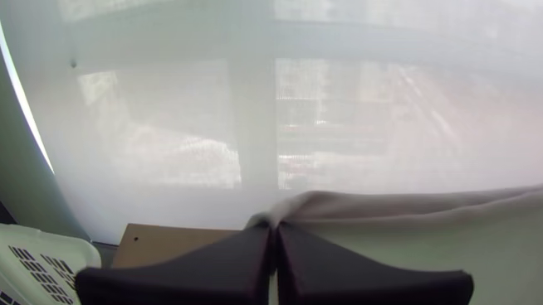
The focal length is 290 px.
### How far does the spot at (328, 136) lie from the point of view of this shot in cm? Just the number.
54.0

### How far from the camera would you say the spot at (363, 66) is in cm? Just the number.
45.8

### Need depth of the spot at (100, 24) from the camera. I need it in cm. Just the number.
40.2

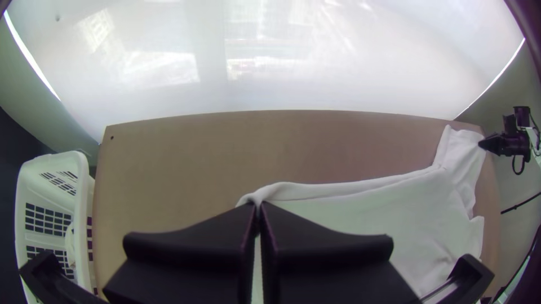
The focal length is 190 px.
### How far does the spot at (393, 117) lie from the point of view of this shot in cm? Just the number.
30.9

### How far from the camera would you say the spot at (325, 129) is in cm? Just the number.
28.5

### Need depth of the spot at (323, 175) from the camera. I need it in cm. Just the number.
25.6

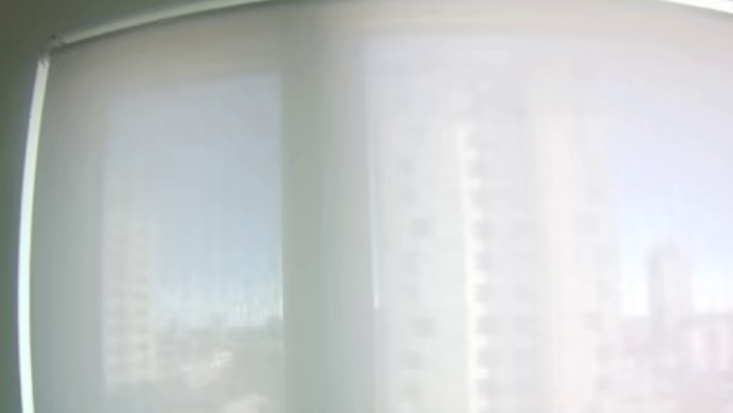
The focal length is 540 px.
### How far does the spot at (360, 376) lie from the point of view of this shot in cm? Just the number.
76.6

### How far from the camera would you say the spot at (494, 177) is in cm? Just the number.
80.6

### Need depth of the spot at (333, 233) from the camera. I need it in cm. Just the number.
81.2

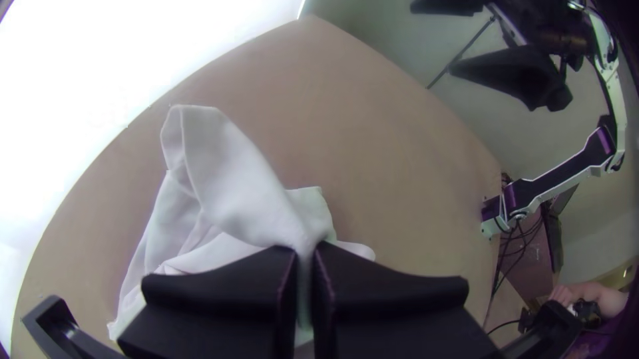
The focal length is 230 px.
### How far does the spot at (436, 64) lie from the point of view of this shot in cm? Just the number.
93.4

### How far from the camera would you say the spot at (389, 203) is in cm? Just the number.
34.2

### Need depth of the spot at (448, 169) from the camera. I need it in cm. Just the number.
42.6

